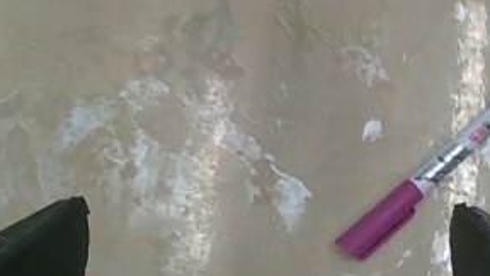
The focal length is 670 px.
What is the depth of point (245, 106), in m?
0.302
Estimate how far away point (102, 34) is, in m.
0.309
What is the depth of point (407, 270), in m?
0.286
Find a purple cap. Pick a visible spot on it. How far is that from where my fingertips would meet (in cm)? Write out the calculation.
Where the fingertips would meet: at (268, 222), depth ≈ 14.8 cm
Purple cap: at (393, 210), depth ≈ 28.5 cm
Forward = object depth − fingertip depth = 28.5 − 14.8 = 13.7 cm
Right of the fingertips ≈ 4.6 cm
Down from the fingertips ≈ 1.7 cm
Distance = √(forward² + right² + down²) = √(13.7² + 4.6² + 1.7²) = 14.6 cm
